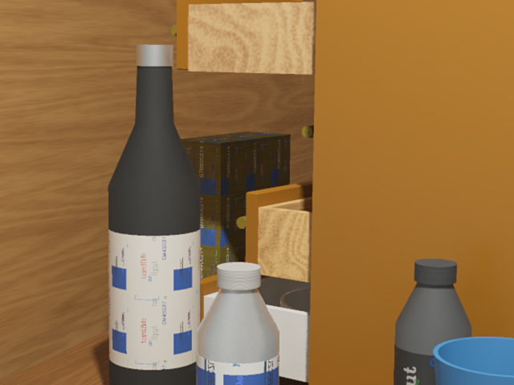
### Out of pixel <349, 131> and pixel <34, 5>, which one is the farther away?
Pixel <34, 5>

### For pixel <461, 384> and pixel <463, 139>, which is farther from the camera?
Pixel <463, 139>

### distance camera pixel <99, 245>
~115.0 cm

